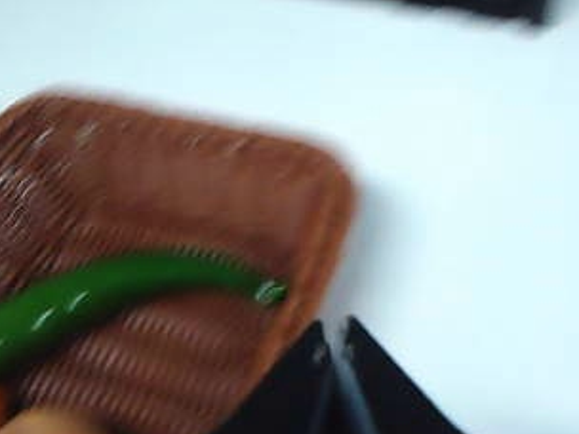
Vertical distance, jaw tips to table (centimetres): 26.5
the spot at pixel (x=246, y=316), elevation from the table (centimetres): 1.5
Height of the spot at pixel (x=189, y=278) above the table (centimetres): 3.4
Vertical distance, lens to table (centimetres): 38.1
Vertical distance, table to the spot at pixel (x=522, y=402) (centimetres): 0.0
